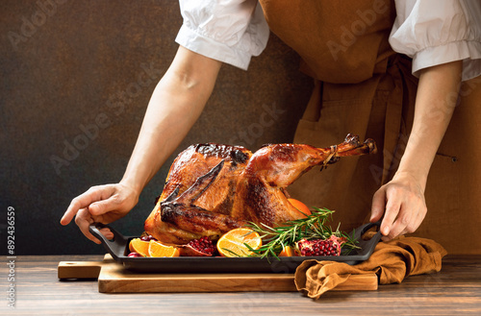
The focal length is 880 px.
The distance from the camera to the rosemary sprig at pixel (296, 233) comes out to 1.42 m.
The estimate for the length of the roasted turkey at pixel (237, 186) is 0.40 m.
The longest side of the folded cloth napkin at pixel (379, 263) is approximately 0.24 m.
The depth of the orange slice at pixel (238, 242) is 1.40 m.
